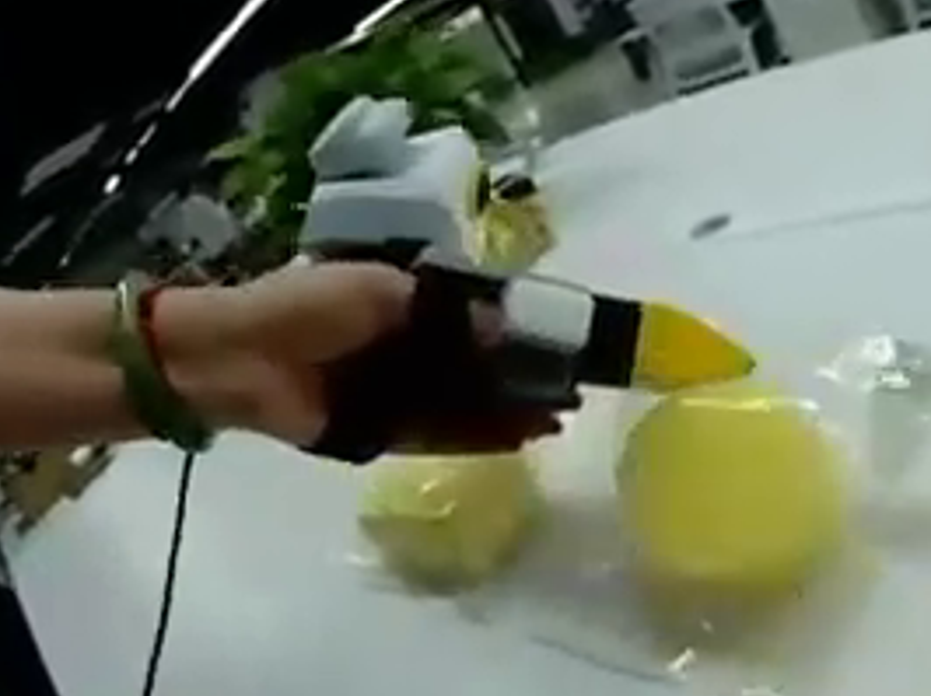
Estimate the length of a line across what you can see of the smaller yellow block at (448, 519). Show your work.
Actual size ≈ 9.3 cm
Endpoints: (362, 524), (533, 515)
Apparent size = sqrt((533 - 362)^2 + (524 - 515)^2) = 171 px
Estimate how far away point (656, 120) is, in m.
1.111
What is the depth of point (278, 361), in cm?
26.3
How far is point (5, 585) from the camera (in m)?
0.986
